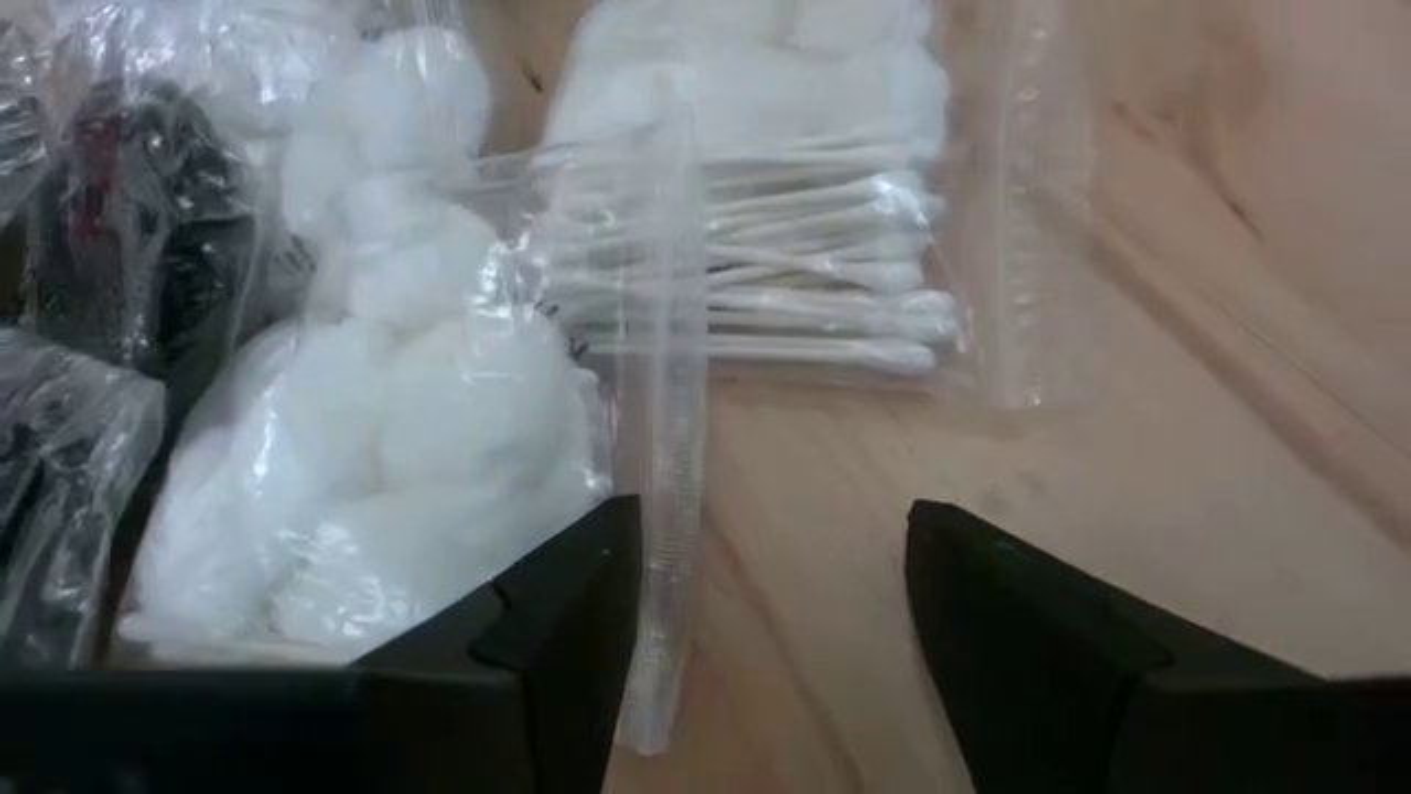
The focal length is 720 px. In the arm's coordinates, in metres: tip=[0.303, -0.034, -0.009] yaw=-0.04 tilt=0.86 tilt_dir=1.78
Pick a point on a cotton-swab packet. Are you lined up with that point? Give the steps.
Cotton-swab packet: pixel (759, 243)
Going straight down, the gripper lands at: (784, 533)
Error right in the image ≈ 0.000 m
Error up in the image ≈ 0.048 m
Image right, in the arm's axes = (cos(yaw), sin(yaw)) = (cos(-0.04), sin(-0.04)) = (0.999, -0.040)
Image up, in the arm's axes = (-sin(yaw), cos(yaw)) = (0.040, 0.999)
Move = error right × image right + error up × image up = 0.000 × (0.999, -0.040) + 0.048 × (0.040, 0.999) = (0.002, 0.048) m
Goal = tip + move = (0.303, -0.034) + (0.002, 0.048) = (0.305, 0.014) m
Length of the move = √(0.002² + 0.048²) = 0.048 m
Lined up (within 0.02 m)? 0.048 ≥ 0.02, so no
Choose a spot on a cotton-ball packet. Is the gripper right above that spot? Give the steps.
Cotton-ball packet: pixel (378, 442)
Going straight down, the gripper lands at: (784, 533)
Error right in the image ≈ -0.057 m
Error up in the image ≈ 0.011 m
Image right, in the arm's axes = (cos(yaw), sin(yaw)) = (cos(-0.04), sin(-0.04)) = (0.999, -0.040)
Image up, in the arm's axes = (-sin(yaw), cos(yaw)) = (0.040, 0.999)
Move = error right × image right + error up × image up = -0.057 × (0.999, -0.040) + 0.011 × (0.040, 0.999) = (-0.057, 0.013) m
Goal = tip + move = (0.303, -0.034) + (-0.057, 0.013) = (0.246, -0.021) m
Length of the move = √((-0.057)² + 0.013²) = 0.058 m
Lined up (within 0.02 m)? 0.058 ≥ 0.02, so no
